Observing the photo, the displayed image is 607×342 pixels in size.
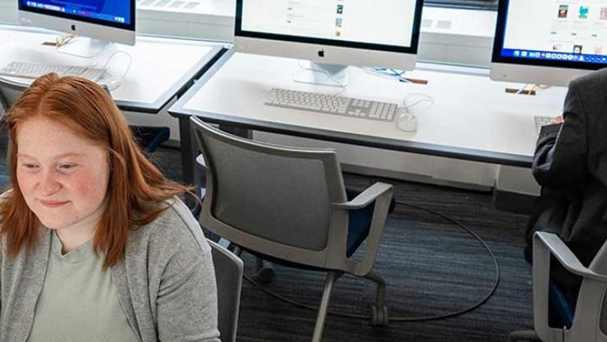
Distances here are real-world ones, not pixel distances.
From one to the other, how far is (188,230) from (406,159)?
2330 millimetres

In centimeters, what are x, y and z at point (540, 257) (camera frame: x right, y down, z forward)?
(58, 21, 207)

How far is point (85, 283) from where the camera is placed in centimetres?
135

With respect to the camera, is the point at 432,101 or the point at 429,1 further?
the point at 429,1

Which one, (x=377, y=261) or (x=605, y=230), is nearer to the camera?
(x=605, y=230)

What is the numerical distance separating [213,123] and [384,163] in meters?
1.21

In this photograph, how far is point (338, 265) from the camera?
2265 mm

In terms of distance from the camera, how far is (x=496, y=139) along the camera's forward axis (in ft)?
8.00

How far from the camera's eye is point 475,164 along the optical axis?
3.53 metres

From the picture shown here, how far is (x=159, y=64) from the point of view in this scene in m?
3.02

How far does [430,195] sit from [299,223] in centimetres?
145

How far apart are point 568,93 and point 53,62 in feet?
6.27

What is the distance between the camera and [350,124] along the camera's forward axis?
8.20ft

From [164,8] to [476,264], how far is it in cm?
178

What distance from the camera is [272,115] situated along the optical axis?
2545 millimetres

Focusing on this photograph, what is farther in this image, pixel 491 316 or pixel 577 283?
pixel 491 316

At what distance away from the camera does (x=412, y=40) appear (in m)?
2.69

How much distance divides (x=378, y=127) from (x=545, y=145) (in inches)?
19.8

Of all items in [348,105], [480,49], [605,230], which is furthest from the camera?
[480,49]

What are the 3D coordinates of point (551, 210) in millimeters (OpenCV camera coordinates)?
(671, 105, 2277)

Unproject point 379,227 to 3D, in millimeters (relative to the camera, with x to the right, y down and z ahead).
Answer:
(212, 159, 2302)

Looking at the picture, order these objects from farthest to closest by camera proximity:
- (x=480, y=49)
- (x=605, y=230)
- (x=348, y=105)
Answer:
(x=480, y=49), (x=348, y=105), (x=605, y=230)

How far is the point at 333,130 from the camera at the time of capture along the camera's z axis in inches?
96.6
